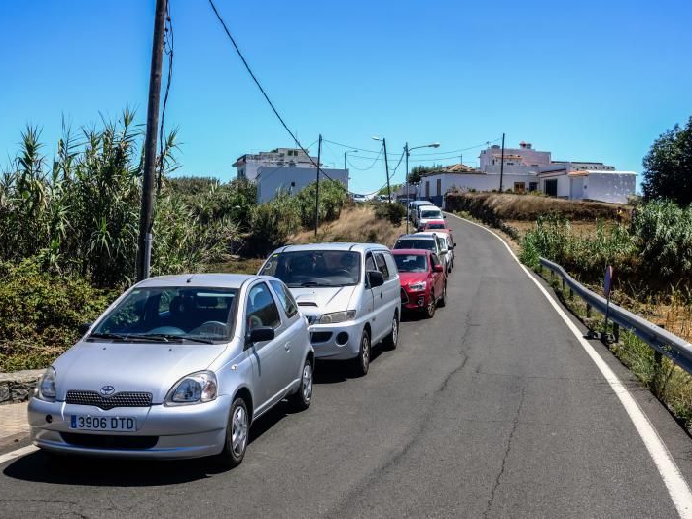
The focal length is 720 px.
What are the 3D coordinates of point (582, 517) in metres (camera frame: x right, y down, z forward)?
(1.65, 1.80, 5.01)

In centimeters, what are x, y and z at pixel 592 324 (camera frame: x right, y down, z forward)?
(547, 145, 1594)

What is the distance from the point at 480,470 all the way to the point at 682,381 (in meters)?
4.25

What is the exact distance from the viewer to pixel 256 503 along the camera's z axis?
17.2 feet

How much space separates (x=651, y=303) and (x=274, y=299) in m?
21.3

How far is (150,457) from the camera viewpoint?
5592mm

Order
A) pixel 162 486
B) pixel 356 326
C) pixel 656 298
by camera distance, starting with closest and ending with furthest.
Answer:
pixel 162 486 → pixel 356 326 → pixel 656 298

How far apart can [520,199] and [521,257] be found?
27.1 m

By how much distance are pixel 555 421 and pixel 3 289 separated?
319 inches

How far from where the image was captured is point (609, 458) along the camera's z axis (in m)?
6.38

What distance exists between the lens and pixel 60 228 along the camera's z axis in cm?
1258

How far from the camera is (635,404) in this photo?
8476 millimetres

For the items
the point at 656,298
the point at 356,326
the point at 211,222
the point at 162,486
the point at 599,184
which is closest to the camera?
the point at 162,486

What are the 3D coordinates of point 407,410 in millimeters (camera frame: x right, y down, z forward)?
(695, 1709, 8173)

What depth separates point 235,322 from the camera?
267 inches

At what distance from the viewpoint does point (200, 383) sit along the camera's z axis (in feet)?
19.2

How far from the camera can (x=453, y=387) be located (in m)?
9.52

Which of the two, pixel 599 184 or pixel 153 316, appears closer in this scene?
pixel 153 316

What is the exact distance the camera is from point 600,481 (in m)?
5.76

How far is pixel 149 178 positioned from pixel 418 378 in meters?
5.28

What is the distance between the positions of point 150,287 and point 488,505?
13.0 ft

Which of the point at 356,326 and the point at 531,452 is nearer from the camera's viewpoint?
the point at 531,452
